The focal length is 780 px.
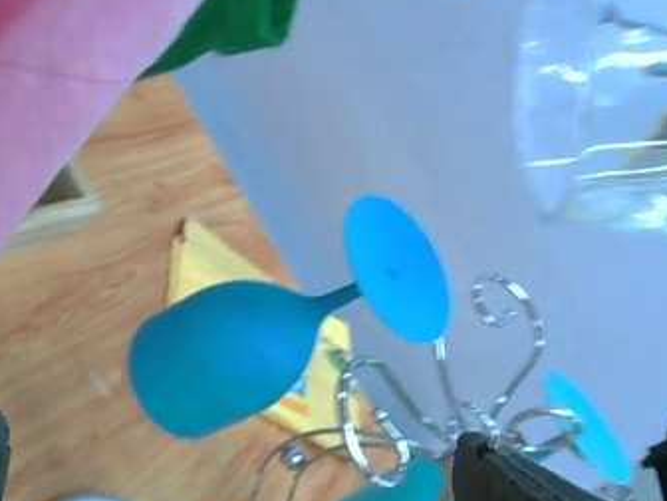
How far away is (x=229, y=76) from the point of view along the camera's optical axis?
100.0cm

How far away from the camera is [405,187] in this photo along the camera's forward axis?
95.3cm

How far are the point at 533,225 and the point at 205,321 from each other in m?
0.581

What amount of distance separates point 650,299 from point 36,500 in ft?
2.186

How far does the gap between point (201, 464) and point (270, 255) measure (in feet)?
1.077

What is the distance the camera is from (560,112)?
16.0 centimetres

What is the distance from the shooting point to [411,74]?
3.009 feet

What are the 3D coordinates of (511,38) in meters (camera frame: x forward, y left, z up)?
(0.868, -0.182, 0.218)

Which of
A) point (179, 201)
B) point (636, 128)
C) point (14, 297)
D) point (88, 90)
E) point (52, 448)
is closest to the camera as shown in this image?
point (636, 128)

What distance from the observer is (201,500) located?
0.660 metres

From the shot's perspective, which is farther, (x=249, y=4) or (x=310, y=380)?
(x=310, y=380)

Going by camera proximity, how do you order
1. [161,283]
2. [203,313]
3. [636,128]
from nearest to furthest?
[636,128], [203,313], [161,283]

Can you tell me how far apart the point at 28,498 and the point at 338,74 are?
614 millimetres

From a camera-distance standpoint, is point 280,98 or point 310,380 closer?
point 310,380

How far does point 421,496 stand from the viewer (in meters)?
0.474

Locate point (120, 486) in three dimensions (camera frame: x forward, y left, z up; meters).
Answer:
(0.595, 0.171, -0.189)

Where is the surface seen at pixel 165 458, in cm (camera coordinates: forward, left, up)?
(65.1, 14.6, -18.0)

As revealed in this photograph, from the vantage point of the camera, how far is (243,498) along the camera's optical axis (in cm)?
70.6

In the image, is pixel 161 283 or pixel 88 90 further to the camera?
pixel 161 283

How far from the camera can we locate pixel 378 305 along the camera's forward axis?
1.145 feet

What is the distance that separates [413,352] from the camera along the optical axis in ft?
3.271

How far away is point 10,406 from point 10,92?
33.5 centimetres

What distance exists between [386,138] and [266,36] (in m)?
0.504
